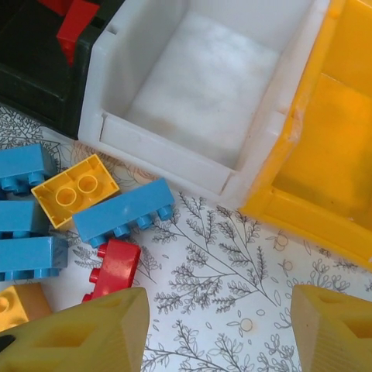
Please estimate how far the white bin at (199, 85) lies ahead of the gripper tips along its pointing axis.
Looks like 208 millimetres.
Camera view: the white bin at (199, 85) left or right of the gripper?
Pretty sure it's left.
